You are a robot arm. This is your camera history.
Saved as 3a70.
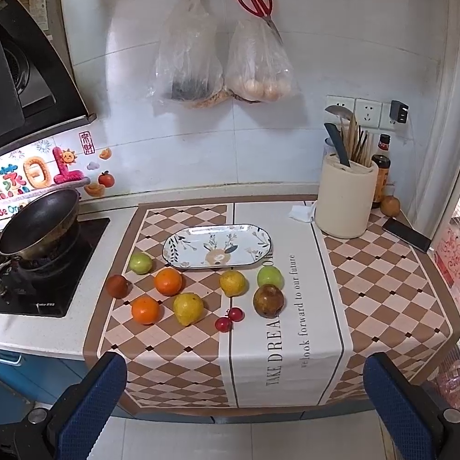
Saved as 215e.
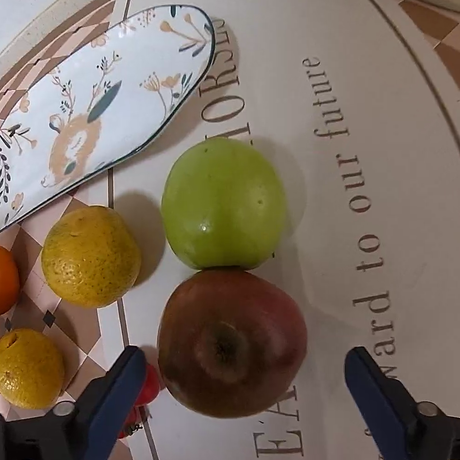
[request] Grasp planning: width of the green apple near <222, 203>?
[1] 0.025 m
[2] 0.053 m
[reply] [2]
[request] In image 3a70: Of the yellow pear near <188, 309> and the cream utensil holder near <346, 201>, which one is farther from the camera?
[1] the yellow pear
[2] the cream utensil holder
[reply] [2]
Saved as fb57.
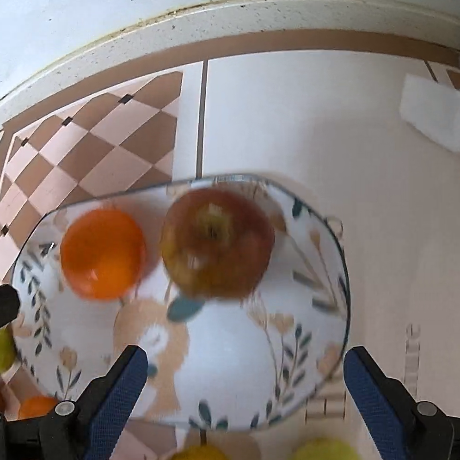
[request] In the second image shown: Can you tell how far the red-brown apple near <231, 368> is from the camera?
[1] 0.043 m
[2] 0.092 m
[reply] [2]
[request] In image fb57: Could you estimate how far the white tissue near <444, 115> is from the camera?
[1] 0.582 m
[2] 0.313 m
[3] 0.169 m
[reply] [3]
